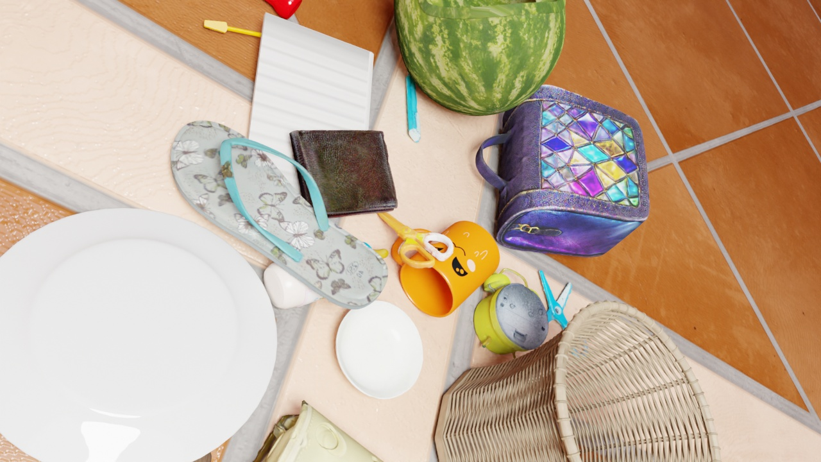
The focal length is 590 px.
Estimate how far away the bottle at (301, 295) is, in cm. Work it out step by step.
Opposite edges: (263, 272), (387, 256)
Actual span across the line of sight ≈ 13.1 cm
Span in the image = √((387 - 263)² + (272 - 256)²) = 125 px
Depth = focal length · actual span / span in the image = 590 · 13.1 / 125 = 61.8 cm
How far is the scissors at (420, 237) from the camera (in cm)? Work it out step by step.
Opposite edges: (378, 217), (454, 246)
Actual span across the line of sight ≈ 9.2 cm
Span in the image = √((454 - 378)² + (246 - 217)²) = 81 px
Depth = focal length · actual span / span in the image = 590 · 9.2 / 81 = 67.0 cm
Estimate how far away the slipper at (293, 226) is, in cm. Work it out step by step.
Opposite edges: (173, 143), (384, 287)
Actual span across the line of sight ≈ 24.8 cm
Span in the image = √((384 - 173)² + (287 - 143)²) = 255 px
Depth = focal length · actual span / span in the image = 590 · 24.8 / 255 = 57.4 cm
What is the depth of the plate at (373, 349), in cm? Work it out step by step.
Opposite edges: (380, 300), (380, 399)
Actual span across the line of sight ≈ 10.5 cm
Span in the image = 399 - 300 = 99 px
Depth = focal length · actual span / span in the image = 590 · 10.5 / 99 = 62.6 cm
